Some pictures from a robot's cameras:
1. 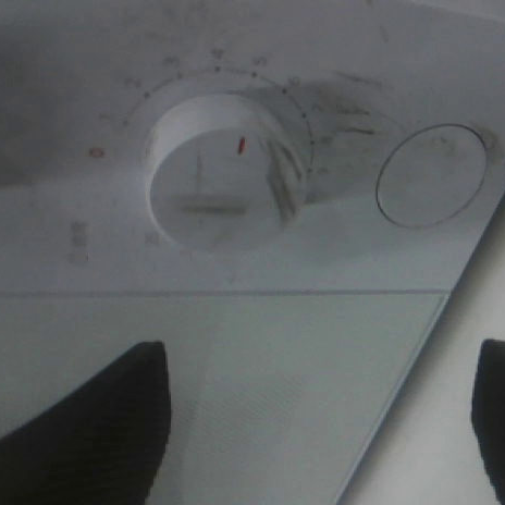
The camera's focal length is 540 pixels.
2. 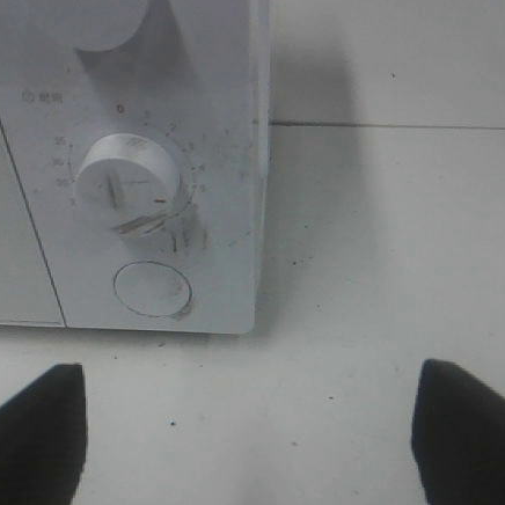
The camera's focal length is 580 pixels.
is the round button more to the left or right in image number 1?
right
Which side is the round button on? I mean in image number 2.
left
